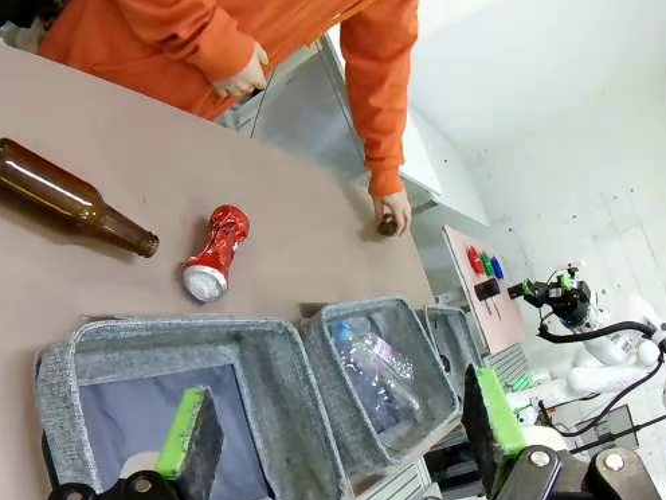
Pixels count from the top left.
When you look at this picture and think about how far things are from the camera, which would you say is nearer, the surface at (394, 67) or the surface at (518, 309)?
the surface at (394, 67)

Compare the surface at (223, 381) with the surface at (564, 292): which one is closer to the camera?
the surface at (223, 381)

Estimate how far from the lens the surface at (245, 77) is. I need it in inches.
26 inches

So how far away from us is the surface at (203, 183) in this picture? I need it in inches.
25 inches

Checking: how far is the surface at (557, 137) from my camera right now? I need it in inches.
134 inches

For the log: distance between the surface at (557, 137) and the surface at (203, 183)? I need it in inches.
136 inches

